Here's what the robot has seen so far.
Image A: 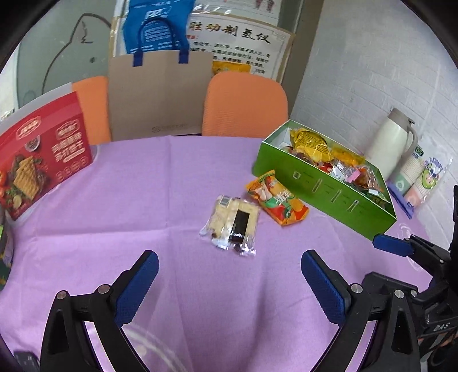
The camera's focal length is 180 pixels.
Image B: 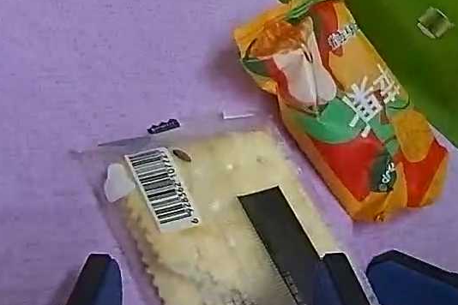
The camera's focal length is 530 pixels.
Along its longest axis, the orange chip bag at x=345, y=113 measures 8.7 cm.
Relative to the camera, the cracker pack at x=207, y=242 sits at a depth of 13.4 cm.
